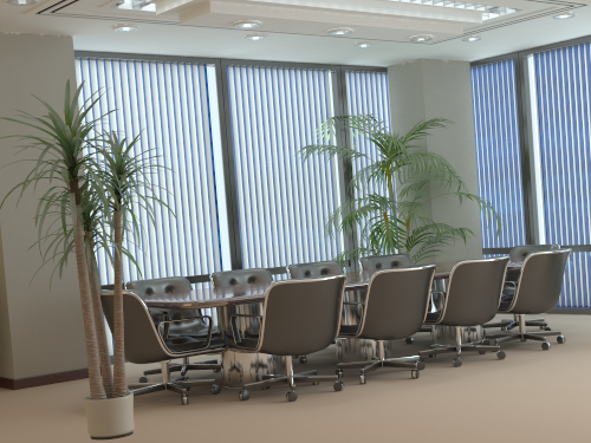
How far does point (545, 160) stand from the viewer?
38.9 ft

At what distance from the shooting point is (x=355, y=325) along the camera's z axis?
7.99 m

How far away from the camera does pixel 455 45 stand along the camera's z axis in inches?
444

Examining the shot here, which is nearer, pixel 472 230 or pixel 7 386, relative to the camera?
pixel 7 386

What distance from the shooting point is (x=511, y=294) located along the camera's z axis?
973 cm

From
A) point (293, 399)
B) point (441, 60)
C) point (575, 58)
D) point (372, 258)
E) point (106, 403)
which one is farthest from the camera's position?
point (441, 60)

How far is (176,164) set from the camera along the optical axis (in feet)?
36.1

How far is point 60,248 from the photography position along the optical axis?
9.39 meters

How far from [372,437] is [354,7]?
408 centimetres

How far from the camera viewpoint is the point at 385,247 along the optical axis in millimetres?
11896

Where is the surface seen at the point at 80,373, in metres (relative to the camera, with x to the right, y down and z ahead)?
(-1.90, 1.36, 9.42)

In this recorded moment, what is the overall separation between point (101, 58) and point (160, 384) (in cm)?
394

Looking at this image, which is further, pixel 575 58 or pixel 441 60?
pixel 441 60

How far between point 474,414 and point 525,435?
73cm

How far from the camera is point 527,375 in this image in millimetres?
7537

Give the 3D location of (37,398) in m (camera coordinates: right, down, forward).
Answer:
(-2.04, 1.42, 8.45)

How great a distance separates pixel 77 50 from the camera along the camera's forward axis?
1028 centimetres

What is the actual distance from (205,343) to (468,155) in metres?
5.69

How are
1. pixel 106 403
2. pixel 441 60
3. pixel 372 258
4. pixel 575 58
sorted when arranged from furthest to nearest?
pixel 441 60 → pixel 575 58 → pixel 372 258 → pixel 106 403

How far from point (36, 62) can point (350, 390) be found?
413cm

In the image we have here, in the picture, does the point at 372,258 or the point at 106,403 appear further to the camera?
the point at 372,258

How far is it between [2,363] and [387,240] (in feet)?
14.9

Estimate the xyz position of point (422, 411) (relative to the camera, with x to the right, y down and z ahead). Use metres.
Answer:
(0.80, 1.20, 6.47)
